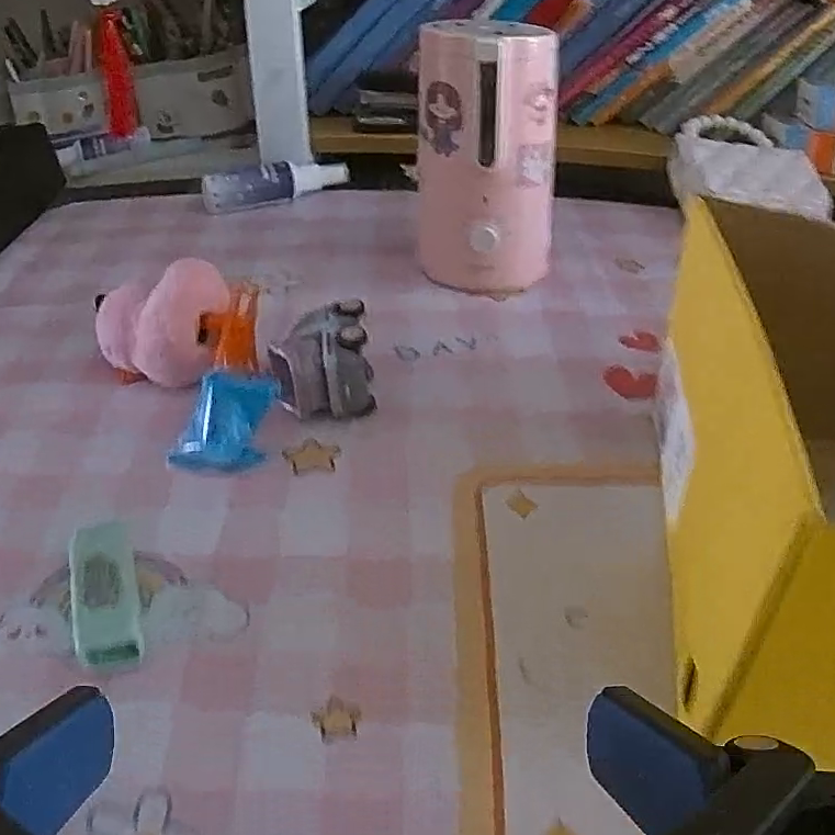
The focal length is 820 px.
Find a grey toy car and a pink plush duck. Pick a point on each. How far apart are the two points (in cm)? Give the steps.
Grey toy car: pixel (329, 359), depth ≈ 38.5 cm
Pink plush duck: pixel (159, 323), depth ≈ 40.7 cm
Gap across the image ≈ 9.1 cm
Depth gap = 40.7 − 38.5 = 2.2 cm
Straight-line distance = √(gap across the image² + depth gap²) = √(9.1² + 2.2²) = 9.4 cm
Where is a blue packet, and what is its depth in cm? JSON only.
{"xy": [219, 422], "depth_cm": 37.0}
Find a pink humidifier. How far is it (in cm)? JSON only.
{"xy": [483, 156], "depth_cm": 44.9}
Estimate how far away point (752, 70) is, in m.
0.622
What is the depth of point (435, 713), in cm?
27.7
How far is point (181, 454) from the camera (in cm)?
38.1
